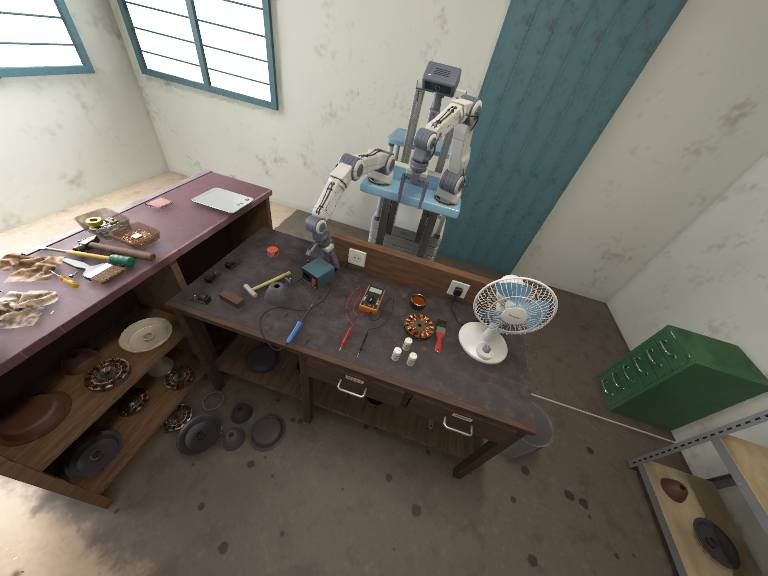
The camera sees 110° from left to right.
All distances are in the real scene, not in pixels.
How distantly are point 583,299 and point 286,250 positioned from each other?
2.861 m

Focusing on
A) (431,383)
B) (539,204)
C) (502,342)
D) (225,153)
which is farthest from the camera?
(225,153)

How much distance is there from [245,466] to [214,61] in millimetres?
3043

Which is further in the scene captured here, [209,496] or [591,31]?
[591,31]

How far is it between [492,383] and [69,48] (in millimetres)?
3743

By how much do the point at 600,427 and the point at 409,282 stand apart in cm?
162.7

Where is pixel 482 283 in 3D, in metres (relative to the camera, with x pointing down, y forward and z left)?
(-0.020, 1.216, -0.440)

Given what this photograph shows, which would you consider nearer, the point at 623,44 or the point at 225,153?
the point at 623,44

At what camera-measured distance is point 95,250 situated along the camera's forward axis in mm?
955

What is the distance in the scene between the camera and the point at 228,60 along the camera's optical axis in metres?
2.269

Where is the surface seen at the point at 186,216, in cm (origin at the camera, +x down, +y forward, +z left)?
(-31.2, 118.5, 86.0)

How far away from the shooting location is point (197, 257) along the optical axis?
153.8 centimetres

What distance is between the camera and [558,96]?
6.036 ft

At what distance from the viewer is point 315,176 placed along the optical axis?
272.7 centimetres

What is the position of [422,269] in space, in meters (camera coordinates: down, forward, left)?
(-0.085, 1.254, -0.178)

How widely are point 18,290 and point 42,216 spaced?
2.348m

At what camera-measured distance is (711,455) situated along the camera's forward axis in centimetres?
157.4

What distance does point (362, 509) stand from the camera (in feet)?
4.086

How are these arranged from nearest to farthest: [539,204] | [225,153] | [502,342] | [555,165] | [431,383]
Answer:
[431,383] < [502,342] < [555,165] < [539,204] < [225,153]

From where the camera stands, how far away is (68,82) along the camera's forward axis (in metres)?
2.149

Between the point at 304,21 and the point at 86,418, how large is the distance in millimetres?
2647

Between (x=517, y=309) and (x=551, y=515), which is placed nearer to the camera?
(x=517, y=309)

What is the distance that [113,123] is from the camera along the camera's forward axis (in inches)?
98.81
